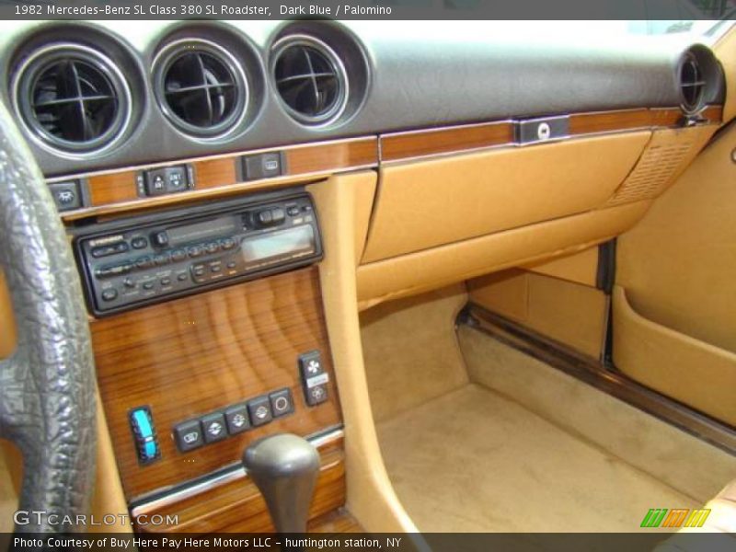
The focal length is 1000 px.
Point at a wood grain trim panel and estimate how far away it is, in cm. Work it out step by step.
Location: (506, 131)
Edges: (382, 147), (721, 109)
Size in pixels = sqrt((721 - 382)^2 + (147 - 109)^2) = 341 px
Actual size ≈ 32.2 cm
Depth = focal length * actual size / size in pixels = 1000 * 32.2 / 341 = 94.4 cm
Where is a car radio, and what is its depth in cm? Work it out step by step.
Location: (194, 249)
Edges: (82, 271), (317, 225)
Size in pixels = sqrt((317 - 82)^2 + (271 - 225)^2) = 239 px
Actual size ≈ 19.2 cm
Depth = focal length * actual size / size in pixels = 1000 * 19.2 / 239 = 80.3 cm
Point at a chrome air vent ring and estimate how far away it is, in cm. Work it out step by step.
Location: (72, 99)
Edges: (19, 65), (123, 133)
Size in pixels = sqrt((123 - 19)^2 + (133 - 65)^2) = 124 px
Actual size ≈ 9.2 cm
Depth = focal length * actual size / size in pixels = 1000 * 9.2 / 124 = 74.2 cm
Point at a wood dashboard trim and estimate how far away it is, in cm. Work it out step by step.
Location: (347, 155)
Edges: (62, 215), (715, 105)
Size in pixels = sqrt((715 - 62)^2 + (215 - 105)^2) = 662 px
Actual size ≈ 56.3 cm
Depth = focal length * actual size / size in pixels = 1000 * 56.3 / 662 = 85.0 cm
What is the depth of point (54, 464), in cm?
55.4
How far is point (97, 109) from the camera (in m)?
0.75
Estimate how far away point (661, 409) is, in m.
1.21
